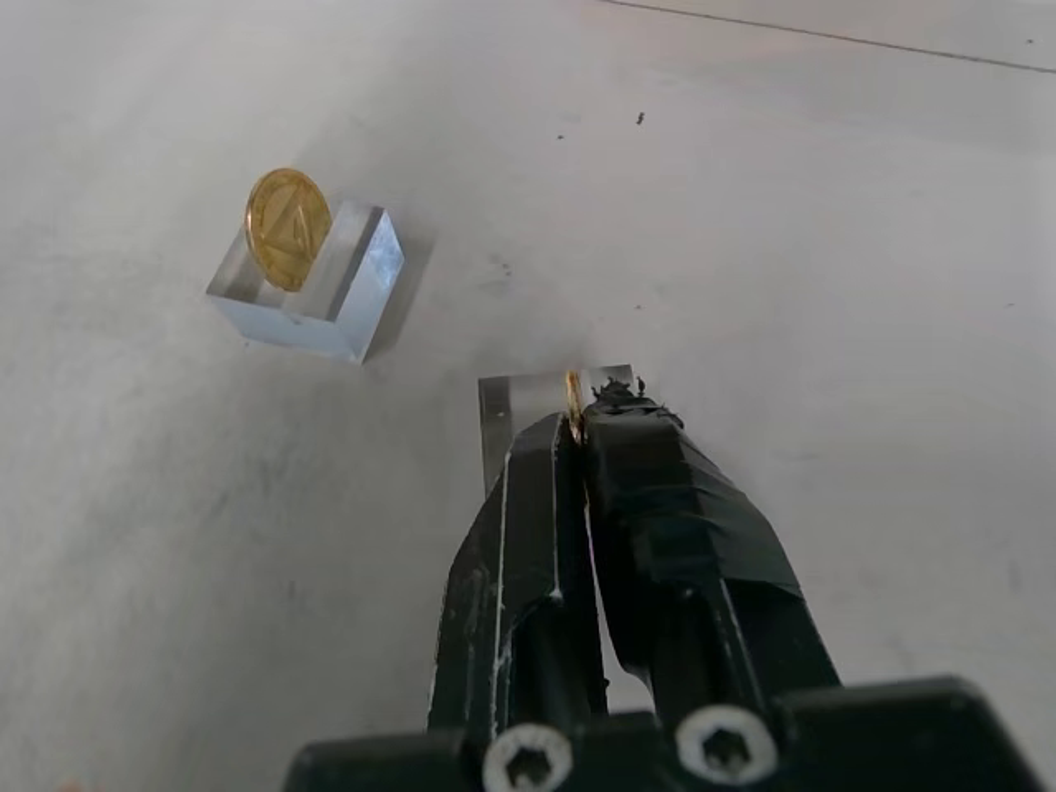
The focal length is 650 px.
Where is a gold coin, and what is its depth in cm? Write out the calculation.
Position in the image: (287, 213)
Edges: (246, 210), (321, 245)
Size in pixels = sqrt((321 - 246)^2 + (245 - 210)^2) = 83 px
Actual size ≈ 1.8 cm
Distance = focal length * actual size / size in pixels = 650 * 1.8 / 83 = 14.1 cm
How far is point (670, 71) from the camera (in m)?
0.18
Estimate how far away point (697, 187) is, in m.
0.17
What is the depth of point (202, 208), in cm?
15.7
